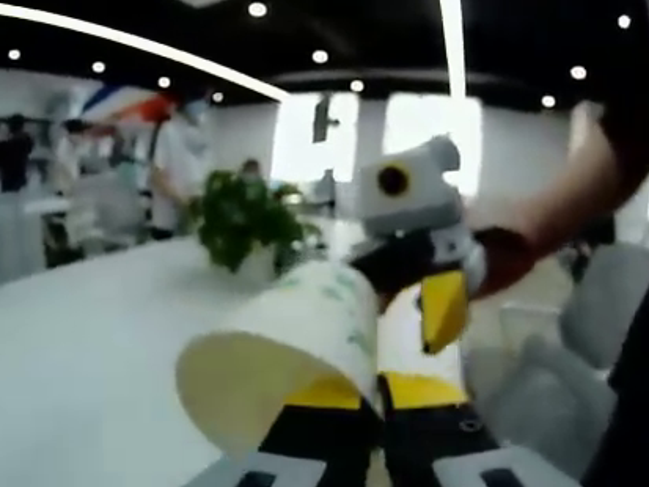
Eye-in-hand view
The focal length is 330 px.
**Question:** Can you tell how far pixel (123, 93) is from the camera?
**Answer:** 14.1 feet.

**Question:** Of pixel (101, 84) and pixel (572, 79), which lies nearer to the camera?
**Answer:** Pixel (572, 79).

**Question:** Judge whether pixel (139, 164) lies more than 30 feet away from the camera. Answer yes or no.
**Answer:** No.

**Question:** Say the depth of pixel (198, 121).
**Answer:** 4.9 feet.

**Question:** How much is the distance from pixel (101, 84) to pixel (572, 79)?
**Answer:** 23.5 feet.

**Question:** Please report the distance between the lens and pixel (288, 19).
**Answer:** 10.5 feet.

**Question:** Give me the depth of pixel (421, 25).
**Answer:** 10.1 feet.

